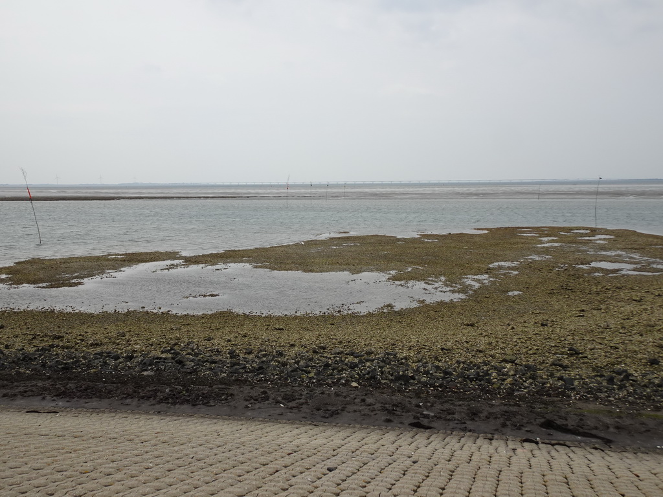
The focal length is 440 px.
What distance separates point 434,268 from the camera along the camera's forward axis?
19859 mm

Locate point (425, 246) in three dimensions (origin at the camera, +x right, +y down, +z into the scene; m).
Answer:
(5.76, -0.14, 26.83)

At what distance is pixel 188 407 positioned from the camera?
7750 millimetres

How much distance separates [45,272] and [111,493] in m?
17.9

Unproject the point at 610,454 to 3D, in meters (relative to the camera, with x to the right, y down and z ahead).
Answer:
(3.99, 2.95, 6.23)

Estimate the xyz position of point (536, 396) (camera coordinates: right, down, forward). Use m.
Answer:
(3.76, 2.72, 8.00)

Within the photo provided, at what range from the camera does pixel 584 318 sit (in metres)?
12.1

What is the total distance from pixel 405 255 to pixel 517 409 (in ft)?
52.8

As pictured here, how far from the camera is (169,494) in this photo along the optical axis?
4512 millimetres

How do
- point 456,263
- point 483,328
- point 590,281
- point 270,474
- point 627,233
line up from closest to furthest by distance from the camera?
point 270,474 → point 483,328 → point 590,281 → point 456,263 → point 627,233

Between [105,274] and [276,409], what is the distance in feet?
47.8

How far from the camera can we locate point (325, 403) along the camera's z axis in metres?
7.86

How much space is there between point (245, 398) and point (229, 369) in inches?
47.5

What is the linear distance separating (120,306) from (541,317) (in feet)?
42.2

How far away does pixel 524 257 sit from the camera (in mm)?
22281

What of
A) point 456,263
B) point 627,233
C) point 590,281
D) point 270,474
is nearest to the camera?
point 270,474

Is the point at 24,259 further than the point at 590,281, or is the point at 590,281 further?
the point at 24,259

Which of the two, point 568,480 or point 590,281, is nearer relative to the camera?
point 568,480

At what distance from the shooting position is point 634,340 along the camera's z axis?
405 inches

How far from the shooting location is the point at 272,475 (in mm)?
5074

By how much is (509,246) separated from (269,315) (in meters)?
18.6

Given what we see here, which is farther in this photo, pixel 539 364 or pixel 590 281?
pixel 590 281

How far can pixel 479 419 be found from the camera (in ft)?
23.9
